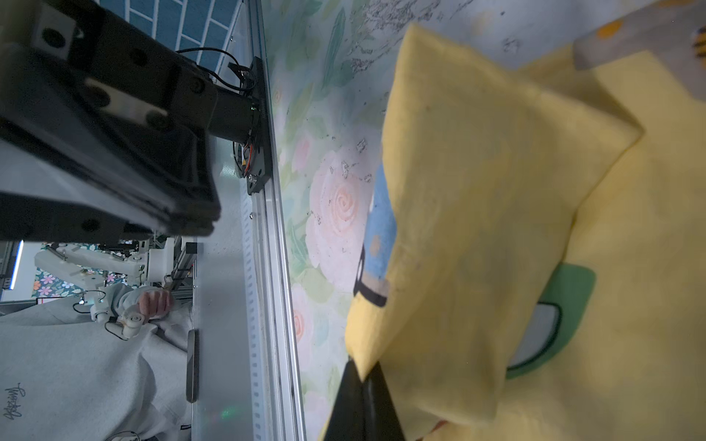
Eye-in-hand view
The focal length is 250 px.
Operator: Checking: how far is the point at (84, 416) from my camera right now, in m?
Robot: 0.655 metres.
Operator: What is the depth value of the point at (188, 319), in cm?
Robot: Close to 80.7 centimetres.
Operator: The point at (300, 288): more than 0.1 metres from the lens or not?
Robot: Yes.
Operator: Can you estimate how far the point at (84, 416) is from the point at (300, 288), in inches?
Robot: About 34.3 inches apart.
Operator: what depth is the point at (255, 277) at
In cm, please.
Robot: That's 35.8 centimetres.
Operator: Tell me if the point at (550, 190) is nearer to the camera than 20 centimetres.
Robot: Yes.
